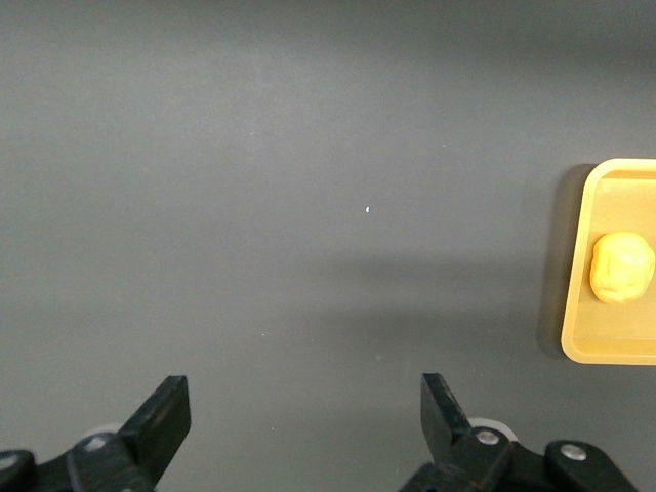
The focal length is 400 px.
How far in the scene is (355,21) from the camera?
0.462m

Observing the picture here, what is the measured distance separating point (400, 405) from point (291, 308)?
0.210 metres

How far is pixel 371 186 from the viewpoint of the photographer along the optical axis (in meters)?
0.500

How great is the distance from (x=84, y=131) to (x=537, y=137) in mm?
560

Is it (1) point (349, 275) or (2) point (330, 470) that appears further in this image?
(2) point (330, 470)

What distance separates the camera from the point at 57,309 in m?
0.535

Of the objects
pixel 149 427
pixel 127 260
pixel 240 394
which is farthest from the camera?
pixel 240 394

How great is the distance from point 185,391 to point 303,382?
430 mm

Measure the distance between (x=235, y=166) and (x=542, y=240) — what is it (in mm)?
405

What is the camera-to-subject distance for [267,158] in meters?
0.494

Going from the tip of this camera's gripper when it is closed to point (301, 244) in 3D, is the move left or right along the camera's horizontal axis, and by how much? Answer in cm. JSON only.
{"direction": "left", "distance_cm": 2.8}

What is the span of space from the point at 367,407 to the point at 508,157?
386 millimetres

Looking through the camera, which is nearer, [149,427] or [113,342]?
[149,427]

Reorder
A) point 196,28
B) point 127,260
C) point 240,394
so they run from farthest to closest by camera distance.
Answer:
point 240,394
point 127,260
point 196,28

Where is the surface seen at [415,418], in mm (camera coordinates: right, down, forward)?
(121, 241, 567)

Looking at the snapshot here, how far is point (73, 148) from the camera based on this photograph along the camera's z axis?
0.492m

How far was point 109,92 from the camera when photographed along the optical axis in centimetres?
47.9

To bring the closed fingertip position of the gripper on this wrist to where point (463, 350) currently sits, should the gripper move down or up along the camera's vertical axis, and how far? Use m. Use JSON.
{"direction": "down", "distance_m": 0.075}

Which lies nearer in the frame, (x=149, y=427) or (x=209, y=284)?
(x=149, y=427)

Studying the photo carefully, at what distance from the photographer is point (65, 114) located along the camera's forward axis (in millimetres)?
484

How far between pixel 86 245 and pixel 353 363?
1.274 feet

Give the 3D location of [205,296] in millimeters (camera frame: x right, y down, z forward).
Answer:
(-168, 62, 531)

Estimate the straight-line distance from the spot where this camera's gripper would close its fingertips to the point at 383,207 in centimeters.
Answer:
36.9

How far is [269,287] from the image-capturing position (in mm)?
528

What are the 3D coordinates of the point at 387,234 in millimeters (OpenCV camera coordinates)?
(73, -21, 512)

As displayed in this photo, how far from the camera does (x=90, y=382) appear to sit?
0.558 metres

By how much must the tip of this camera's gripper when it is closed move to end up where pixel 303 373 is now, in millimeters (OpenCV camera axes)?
(-28, 109, 389)
